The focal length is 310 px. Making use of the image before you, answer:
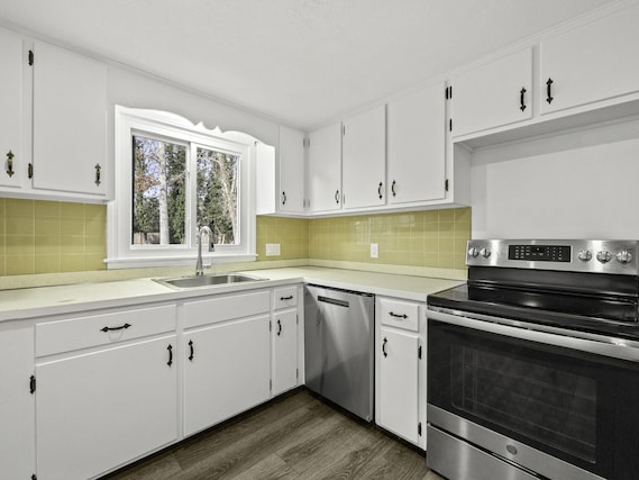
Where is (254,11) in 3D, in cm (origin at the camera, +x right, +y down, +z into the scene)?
(-30, -106, 147)

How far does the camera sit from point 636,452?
1053mm

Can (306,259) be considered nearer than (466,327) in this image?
No

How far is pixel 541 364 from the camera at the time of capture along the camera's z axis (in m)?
1.25

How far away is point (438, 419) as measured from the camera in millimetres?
1569

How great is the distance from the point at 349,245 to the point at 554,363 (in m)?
1.88

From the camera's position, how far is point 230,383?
196 centimetres

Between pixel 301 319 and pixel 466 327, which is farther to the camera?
pixel 301 319

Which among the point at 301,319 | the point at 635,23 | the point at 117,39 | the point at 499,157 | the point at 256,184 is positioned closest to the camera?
the point at 635,23

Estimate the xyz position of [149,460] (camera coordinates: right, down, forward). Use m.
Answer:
(-0.91, 1.18, 1.70)

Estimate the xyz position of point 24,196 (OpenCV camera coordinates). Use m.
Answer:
(-1.57, -0.23, 1.69)

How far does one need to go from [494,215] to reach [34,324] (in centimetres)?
248

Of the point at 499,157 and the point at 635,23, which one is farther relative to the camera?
the point at 499,157

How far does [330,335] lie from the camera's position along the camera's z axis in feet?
7.04

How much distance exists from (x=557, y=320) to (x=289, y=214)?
2110mm

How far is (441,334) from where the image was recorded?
5.07ft

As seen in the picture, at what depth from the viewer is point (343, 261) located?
9.78ft

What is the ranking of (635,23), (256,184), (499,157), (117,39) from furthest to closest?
(256,184) → (499,157) → (117,39) → (635,23)

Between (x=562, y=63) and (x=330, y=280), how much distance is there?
1.71 meters

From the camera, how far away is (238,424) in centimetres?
203

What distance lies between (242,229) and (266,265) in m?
0.40

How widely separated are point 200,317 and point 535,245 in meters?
1.93

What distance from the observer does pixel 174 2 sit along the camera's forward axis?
142 cm
